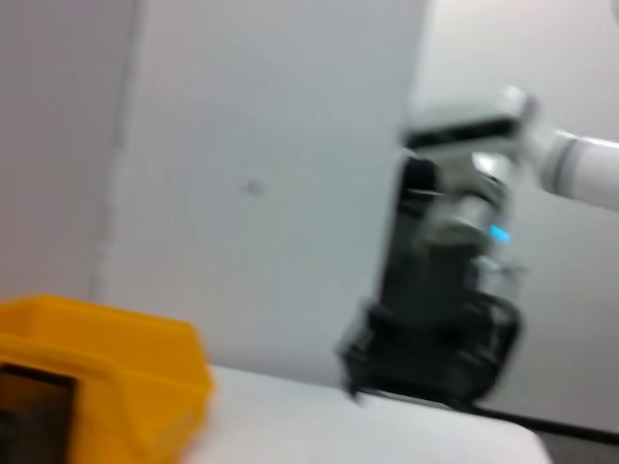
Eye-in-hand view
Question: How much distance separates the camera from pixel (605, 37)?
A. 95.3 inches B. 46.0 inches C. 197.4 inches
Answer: A

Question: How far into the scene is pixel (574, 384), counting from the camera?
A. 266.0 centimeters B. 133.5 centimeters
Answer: A

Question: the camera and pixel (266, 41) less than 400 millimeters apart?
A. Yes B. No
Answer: B

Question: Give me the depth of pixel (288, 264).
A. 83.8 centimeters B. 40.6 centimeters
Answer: A

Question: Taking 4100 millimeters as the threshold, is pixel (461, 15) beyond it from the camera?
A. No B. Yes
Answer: A

